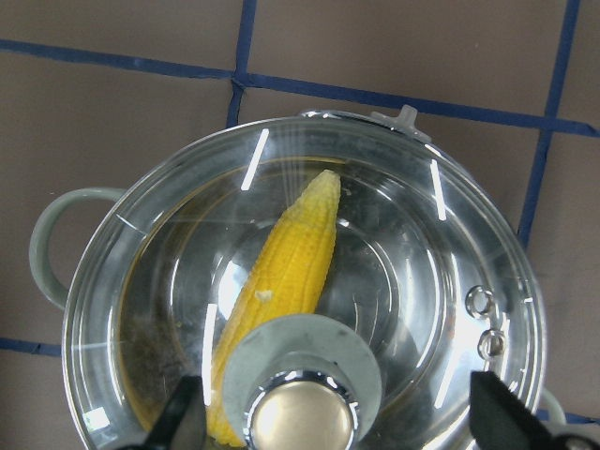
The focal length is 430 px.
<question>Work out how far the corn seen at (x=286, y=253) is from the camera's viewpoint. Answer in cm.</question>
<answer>25.8 cm.</answer>
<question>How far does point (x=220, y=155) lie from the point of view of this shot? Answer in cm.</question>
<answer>21.3 cm.</answer>
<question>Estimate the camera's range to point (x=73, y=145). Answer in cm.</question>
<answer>33.8 cm.</answer>
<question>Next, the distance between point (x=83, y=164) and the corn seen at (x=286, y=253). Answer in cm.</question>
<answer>19.3 cm.</answer>
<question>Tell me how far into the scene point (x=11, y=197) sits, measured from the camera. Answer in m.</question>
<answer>0.343 m.</answer>
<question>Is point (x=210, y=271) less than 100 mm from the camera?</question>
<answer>Nope.</answer>
